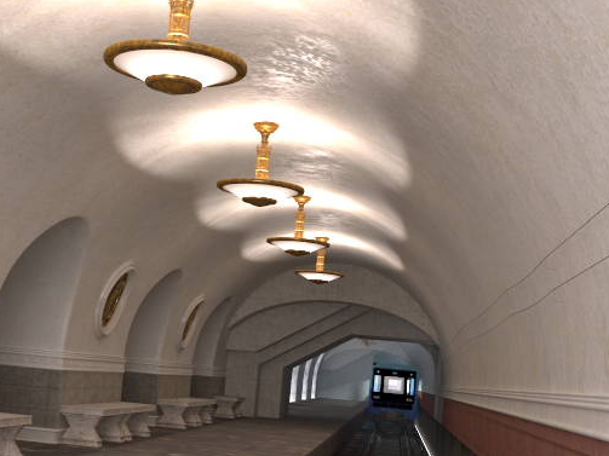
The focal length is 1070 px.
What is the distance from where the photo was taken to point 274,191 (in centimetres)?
1199

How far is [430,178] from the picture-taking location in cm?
1138

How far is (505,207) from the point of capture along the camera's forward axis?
8875 mm

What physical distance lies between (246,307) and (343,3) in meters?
19.3

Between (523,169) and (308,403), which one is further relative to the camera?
(308,403)

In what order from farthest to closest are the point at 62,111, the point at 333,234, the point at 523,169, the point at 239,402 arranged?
the point at 239,402 → the point at 333,234 → the point at 62,111 → the point at 523,169

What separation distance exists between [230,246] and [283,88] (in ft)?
31.5

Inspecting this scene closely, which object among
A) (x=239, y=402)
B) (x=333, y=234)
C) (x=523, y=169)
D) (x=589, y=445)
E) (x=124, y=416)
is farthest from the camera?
(x=239, y=402)

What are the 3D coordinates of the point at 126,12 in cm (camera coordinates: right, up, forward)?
(-141, 171, 851)

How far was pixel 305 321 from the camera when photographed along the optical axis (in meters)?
27.3

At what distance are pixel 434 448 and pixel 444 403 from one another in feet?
24.1

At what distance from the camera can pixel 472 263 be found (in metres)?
12.7

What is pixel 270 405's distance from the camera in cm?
2862

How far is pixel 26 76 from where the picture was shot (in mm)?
8931

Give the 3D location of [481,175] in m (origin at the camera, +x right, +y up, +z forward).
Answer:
(1.46, 0.43, 9.11)

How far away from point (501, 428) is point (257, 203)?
3.70 metres

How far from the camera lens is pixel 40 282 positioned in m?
14.1

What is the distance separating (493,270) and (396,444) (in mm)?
31768

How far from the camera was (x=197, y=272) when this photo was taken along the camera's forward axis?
65.8 ft

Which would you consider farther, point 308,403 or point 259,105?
point 308,403

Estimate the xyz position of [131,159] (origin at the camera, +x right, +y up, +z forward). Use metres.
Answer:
(-2.01, 0.80, 12.37)

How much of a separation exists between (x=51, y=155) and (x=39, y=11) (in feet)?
9.59

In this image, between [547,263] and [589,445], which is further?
[547,263]
